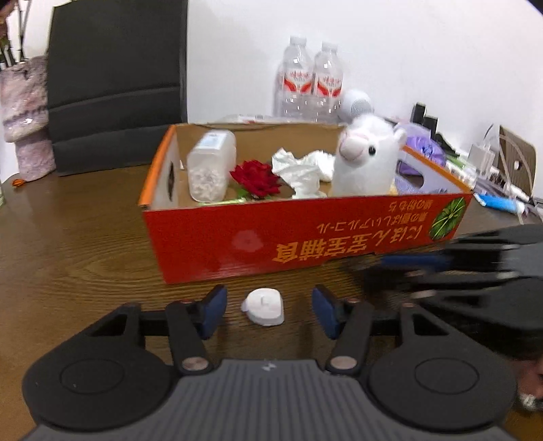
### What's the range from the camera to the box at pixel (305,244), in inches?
It's about 7.3 inches away.

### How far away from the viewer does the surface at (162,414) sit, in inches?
About 1.5 inches from the camera.

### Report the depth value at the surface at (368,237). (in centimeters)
Estimated at 20.3 centimeters.

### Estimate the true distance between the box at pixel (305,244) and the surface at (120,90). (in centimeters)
35.6 centimeters

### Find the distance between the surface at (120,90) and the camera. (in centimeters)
The surface at (120,90) sits about 29.6 centimeters away.

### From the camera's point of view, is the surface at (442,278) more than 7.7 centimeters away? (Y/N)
Y.

